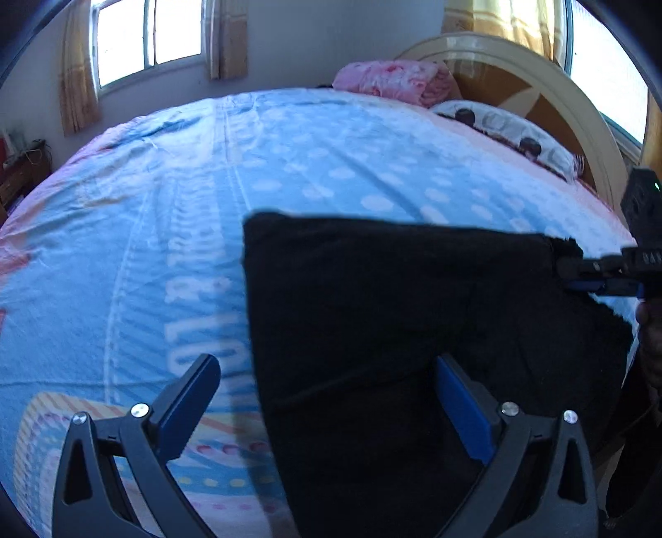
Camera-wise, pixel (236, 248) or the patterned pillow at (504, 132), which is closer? pixel (236, 248)
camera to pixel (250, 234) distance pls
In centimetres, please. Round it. approx. 15 centimeters
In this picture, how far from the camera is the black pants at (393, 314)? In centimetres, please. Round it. approx. 11 centimeters
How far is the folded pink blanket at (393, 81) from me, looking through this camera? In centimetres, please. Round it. approx. 86 centimeters
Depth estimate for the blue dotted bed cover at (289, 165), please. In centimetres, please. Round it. approx. 29 centimeters
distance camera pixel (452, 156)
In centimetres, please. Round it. approx. 38 centimeters
